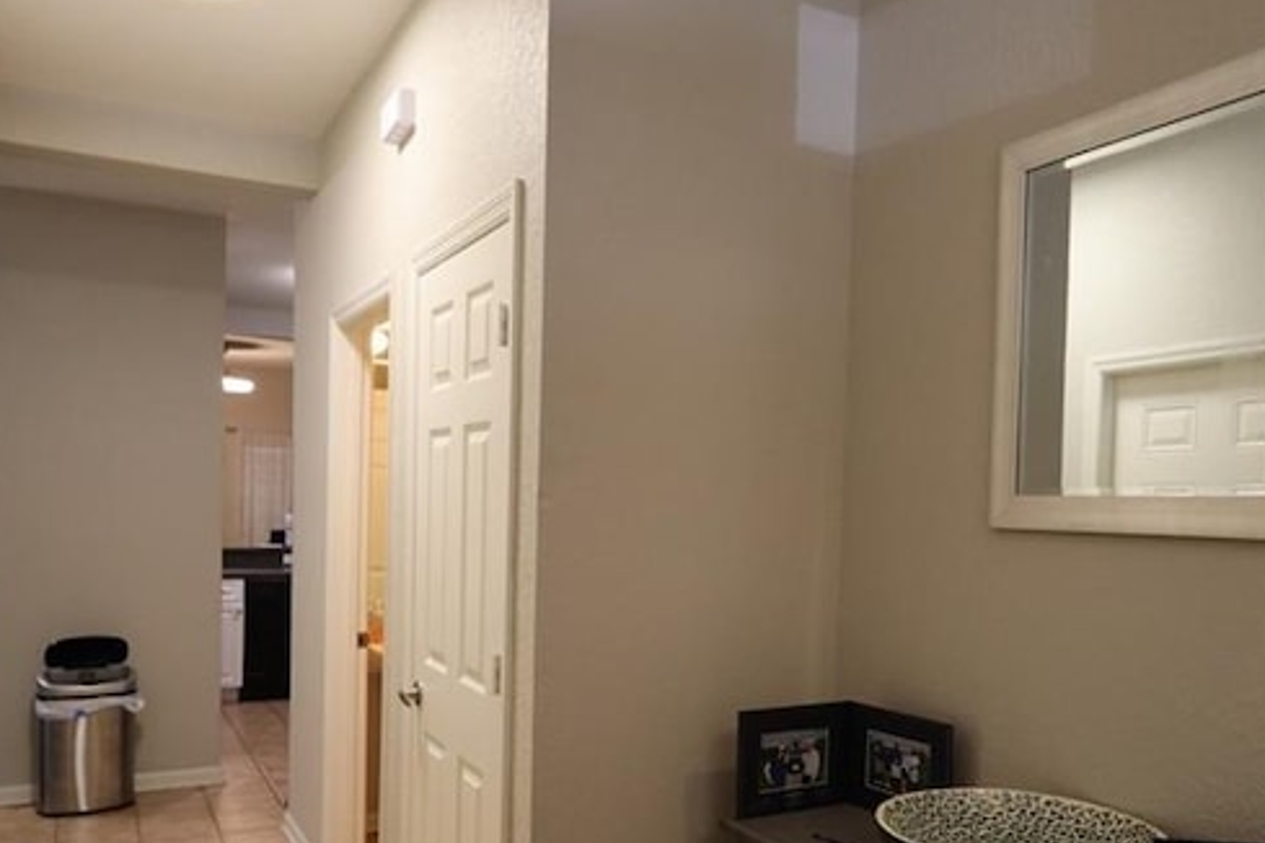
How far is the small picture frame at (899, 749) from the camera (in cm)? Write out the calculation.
Edge pixels: (875, 707), (875, 807)
True size ~ 20.2 cm
Apparent size = 807 - 707 = 100 px
Focal length ~ 1050 px
Depth = focal length * true size / apparent size = 1050 * 20.2 / 100 = 212.1 cm
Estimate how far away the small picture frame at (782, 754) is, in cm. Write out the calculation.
Edge pixels: (787, 706), (787, 813)
True size ~ 22.1 cm
Apparent size = 813 - 706 = 107 px
Depth = focal length * true size / apparent size = 1050 * 22.1 / 107 = 216.9 cm
